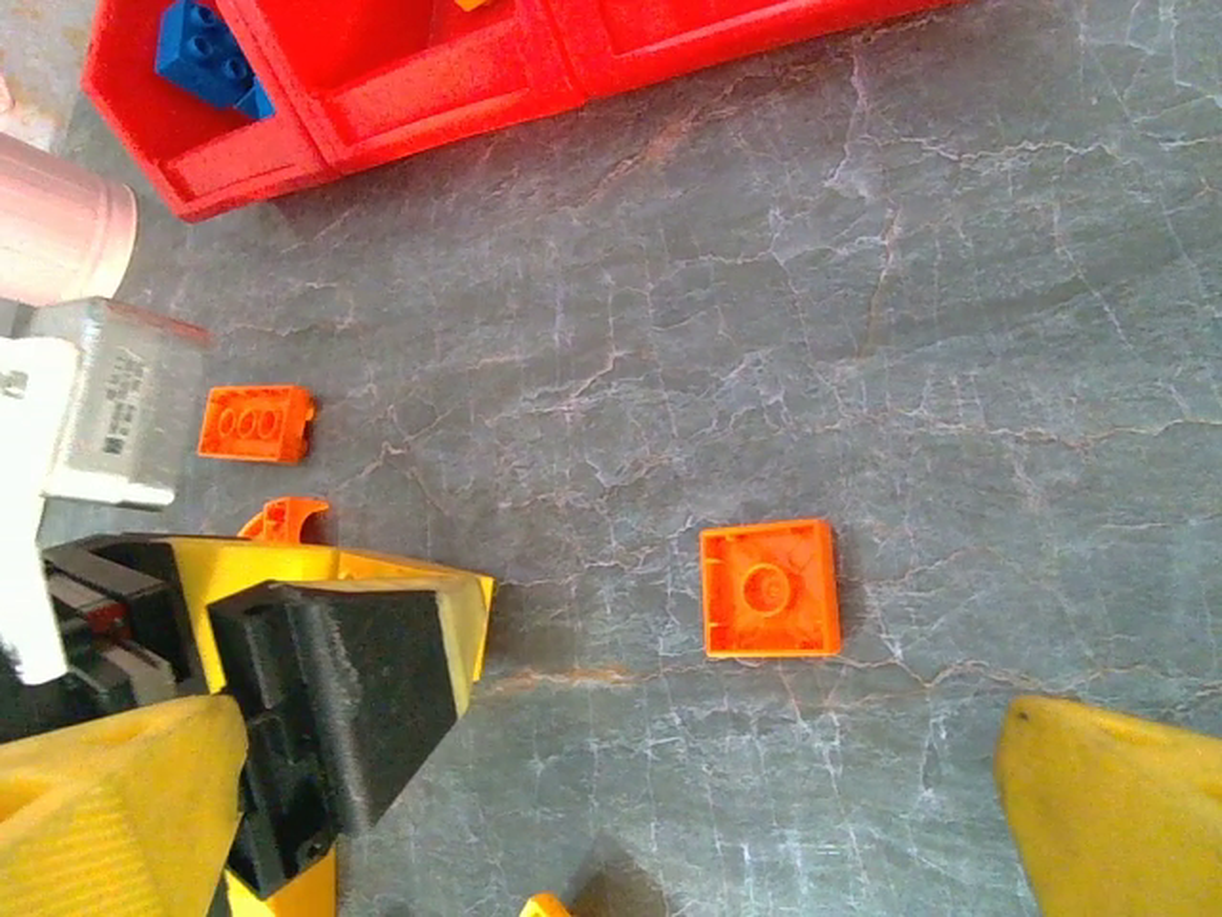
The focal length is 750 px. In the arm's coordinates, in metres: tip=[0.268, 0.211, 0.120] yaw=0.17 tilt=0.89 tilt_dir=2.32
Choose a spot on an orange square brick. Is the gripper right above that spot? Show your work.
Orange square brick: at (768, 589)
Where the gripper would land: (867, 689)
Gap right in the picture: about -0.019 m
Gap up in the picture: about 0.024 m
Picture right, in the arm's axes = (cos(yaw), sin(yaw)) = (cos(0.17), sin(0.17)) = (0.986, 0.169)
Picture up, in the arm's axes = (-sin(yaw), cos(yaw)) = (-0.169, 0.986)
Move = gap right * picture right + gap up * picture up = -0.019 * (0.986, 0.169) + 0.024 * (-0.169, 0.986) = (-0.023, 0.020) m
Goal = tip + move = (0.268, 0.211) + (-0.023, 0.020) = (0.245, 0.231) m
Length of the move = sqrt((-0.023)^2 + 0.020^2) = 0.030 m
Lined up (within 0.02 m)? 0.030 >= 0.02, so no
